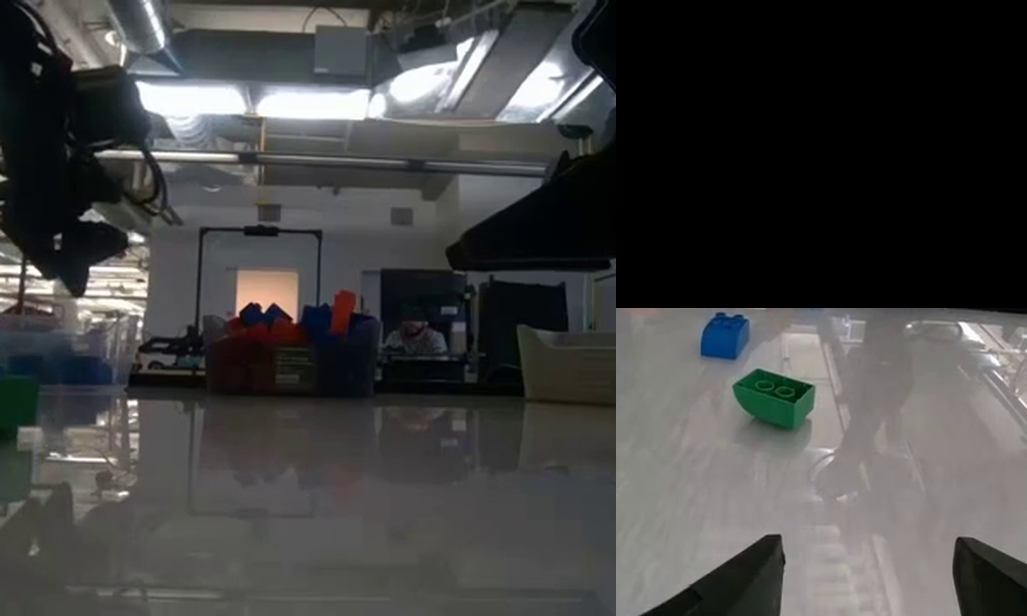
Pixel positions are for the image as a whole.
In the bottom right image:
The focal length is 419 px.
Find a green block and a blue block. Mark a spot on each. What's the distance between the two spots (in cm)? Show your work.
Green block: at (774, 398), depth: about 27.4 cm
Blue block: at (723, 335), depth: about 35.2 cm
Offset across the image: about 8.7 cm
Depth offset = 35.2 - 27.4 = 7.8 cm
Total distance = sqrt(offset across the image^2 + depth offset^2) = sqrt(8.7^2 + 7.8^2) = 11.7 cm
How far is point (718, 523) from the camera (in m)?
0.219
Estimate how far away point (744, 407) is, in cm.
28.8
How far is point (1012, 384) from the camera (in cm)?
38.5
